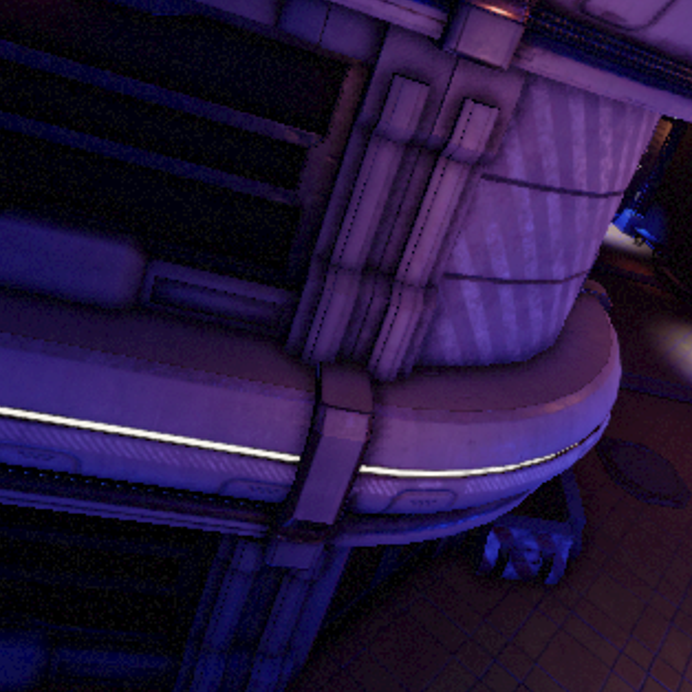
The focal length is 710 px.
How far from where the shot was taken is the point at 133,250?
6095 millimetres

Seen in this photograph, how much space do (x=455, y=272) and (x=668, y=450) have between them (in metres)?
12.4

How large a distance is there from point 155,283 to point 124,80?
5.63 feet

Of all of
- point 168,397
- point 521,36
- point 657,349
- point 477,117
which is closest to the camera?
point 521,36

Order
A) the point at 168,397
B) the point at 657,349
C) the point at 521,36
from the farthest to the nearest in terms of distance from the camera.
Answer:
the point at 657,349 → the point at 168,397 → the point at 521,36

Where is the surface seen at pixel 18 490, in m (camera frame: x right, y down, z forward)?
(-2.59, 1.09, 6.51)

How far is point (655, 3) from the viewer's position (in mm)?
4376

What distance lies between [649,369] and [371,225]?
16583 millimetres

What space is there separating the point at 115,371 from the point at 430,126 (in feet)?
10.0

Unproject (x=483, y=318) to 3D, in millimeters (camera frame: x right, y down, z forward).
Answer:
(1378, -297, 6852)

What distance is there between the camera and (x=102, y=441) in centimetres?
586

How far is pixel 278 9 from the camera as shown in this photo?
5.22m

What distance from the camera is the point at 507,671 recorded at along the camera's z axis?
1032cm

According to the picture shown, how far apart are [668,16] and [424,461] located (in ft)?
13.5

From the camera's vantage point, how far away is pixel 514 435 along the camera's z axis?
21.9 ft

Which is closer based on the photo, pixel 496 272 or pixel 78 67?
pixel 78 67

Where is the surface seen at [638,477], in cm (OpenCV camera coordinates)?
(627, 272, 1492)

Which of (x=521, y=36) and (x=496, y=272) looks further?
(x=496, y=272)

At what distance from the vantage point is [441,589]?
11.2 metres

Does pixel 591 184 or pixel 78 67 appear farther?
pixel 591 184

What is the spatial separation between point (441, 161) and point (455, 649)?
24.3 feet

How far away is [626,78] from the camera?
196 inches

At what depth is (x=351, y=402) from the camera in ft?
19.7
